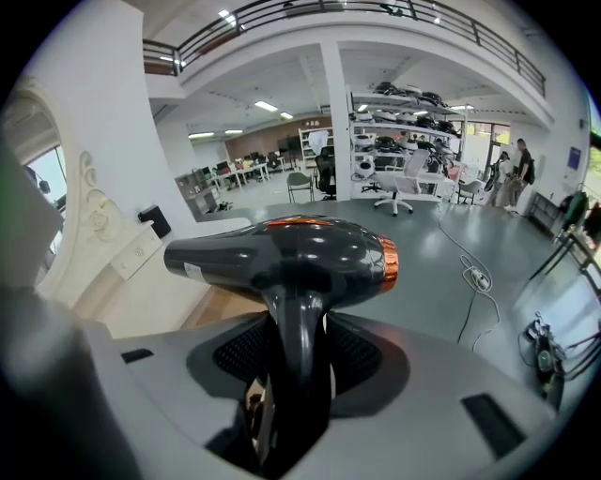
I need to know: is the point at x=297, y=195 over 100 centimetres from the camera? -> yep
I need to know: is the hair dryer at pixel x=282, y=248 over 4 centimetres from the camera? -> yep
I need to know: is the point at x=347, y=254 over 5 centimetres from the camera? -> yep
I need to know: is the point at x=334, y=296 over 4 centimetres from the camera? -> yep
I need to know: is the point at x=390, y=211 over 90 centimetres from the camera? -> yep
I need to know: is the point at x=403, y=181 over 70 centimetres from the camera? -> yep
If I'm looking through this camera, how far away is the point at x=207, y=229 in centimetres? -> 39.1
